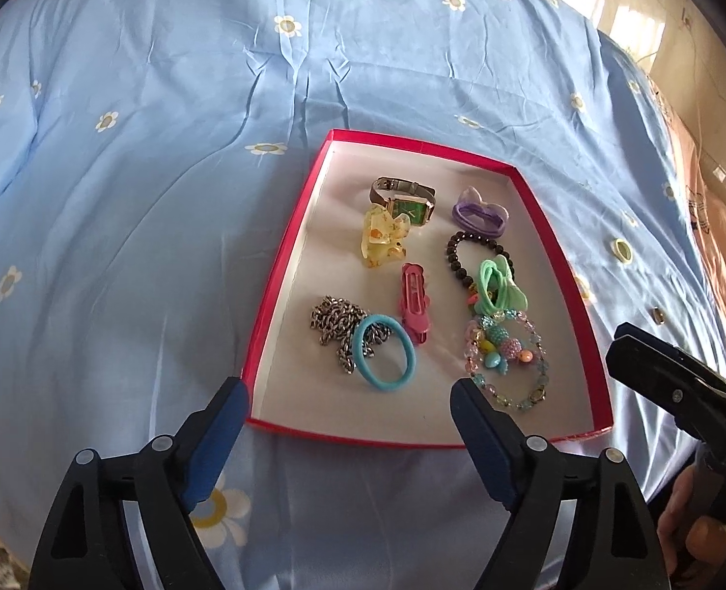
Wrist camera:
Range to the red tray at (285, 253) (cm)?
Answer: 17.9 cm
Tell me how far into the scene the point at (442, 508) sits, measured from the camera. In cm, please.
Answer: 11.6 cm
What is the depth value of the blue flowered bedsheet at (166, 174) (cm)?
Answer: 23.0 cm
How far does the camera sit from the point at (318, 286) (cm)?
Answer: 19.3 cm
